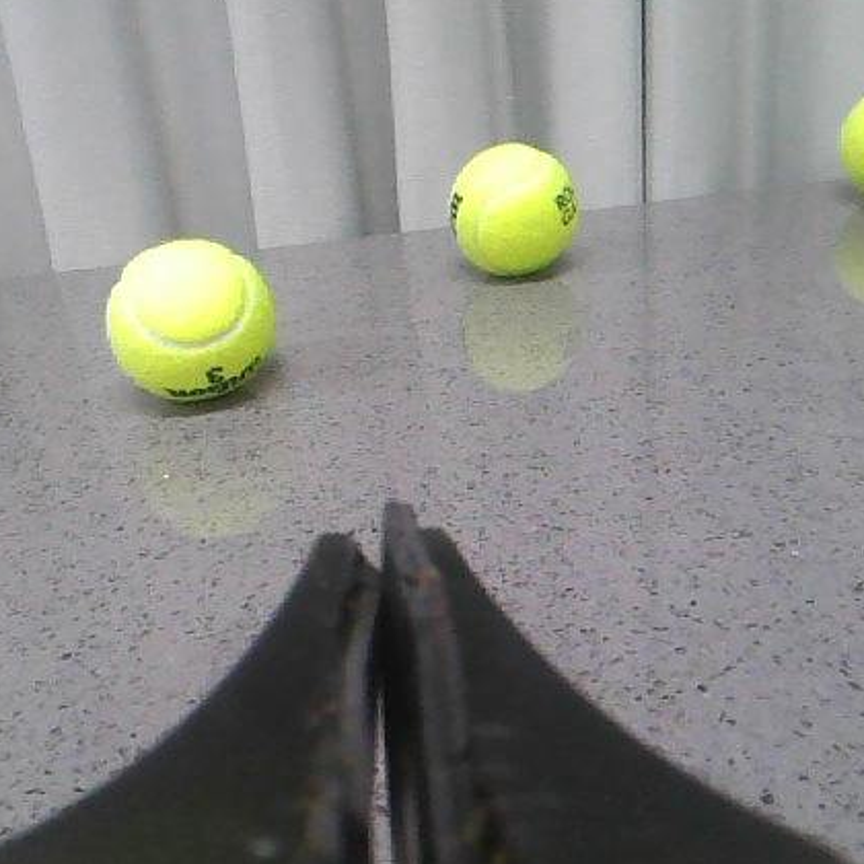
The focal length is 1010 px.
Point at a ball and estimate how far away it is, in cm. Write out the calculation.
Position in the image: (194, 317)
Endpoints: (105, 320), (276, 320)
Size in pixels = 276 - 105 = 171 px
Actual size ~ 7.2 cm
Distance from the camera = focal length * actual size / size in pixels = 1010 * 7.2 / 171 = 42.5 cm
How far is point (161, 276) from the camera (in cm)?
42.0
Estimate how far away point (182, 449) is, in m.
0.402
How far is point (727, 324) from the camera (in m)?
0.446
